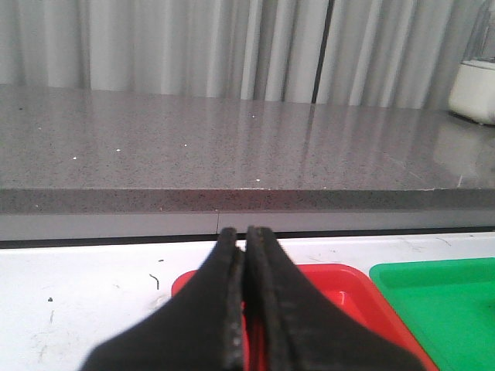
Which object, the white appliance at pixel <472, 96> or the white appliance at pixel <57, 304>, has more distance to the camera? the white appliance at pixel <472, 96>
